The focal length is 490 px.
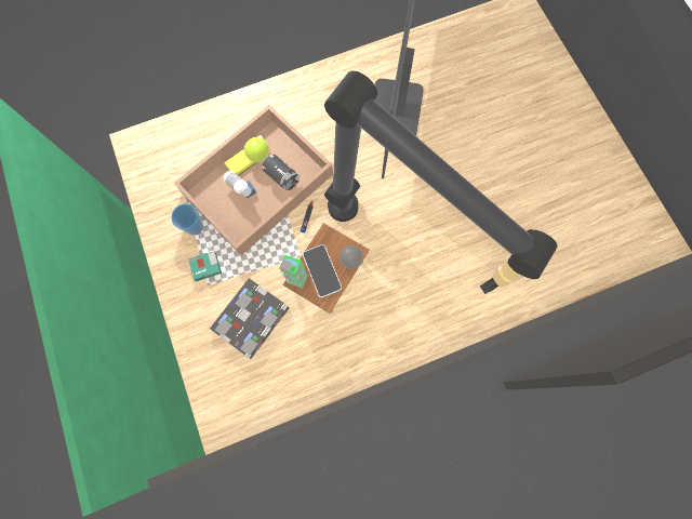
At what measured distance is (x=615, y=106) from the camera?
5.308 feet

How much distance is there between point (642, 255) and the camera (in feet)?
5.04

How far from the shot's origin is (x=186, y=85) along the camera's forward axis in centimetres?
262.3

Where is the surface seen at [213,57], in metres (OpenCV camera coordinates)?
(-0.715, -1.089, 2.667)

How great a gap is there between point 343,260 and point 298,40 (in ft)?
5.85

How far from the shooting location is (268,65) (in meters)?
2.65

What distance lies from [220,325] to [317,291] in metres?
0.31

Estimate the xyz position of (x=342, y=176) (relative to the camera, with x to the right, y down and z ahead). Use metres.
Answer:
(-0.010, -0.216, 1.290)

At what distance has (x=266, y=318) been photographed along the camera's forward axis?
146.5cm

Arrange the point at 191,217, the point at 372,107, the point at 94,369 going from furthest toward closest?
1. the point at 191,217
2. the point at 94,369
3. the point at 372,107

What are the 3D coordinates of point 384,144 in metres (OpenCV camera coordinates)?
(0.077, -0.232, 0.995)

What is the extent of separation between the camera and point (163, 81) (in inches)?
103.61

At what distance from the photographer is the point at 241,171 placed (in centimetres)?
161.6

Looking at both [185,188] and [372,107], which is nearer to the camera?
[372,107]

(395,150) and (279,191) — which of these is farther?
(279,191)

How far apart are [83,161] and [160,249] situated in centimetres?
129.1

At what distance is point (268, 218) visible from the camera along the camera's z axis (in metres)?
1.51

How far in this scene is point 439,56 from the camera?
5.716 feet

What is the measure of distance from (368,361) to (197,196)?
0.76m

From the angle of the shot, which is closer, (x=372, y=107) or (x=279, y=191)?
(x=372, y=107)

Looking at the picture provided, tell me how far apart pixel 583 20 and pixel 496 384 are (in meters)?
1.46

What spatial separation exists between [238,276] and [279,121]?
0.53 m

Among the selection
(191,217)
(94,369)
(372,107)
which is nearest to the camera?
(372,107)
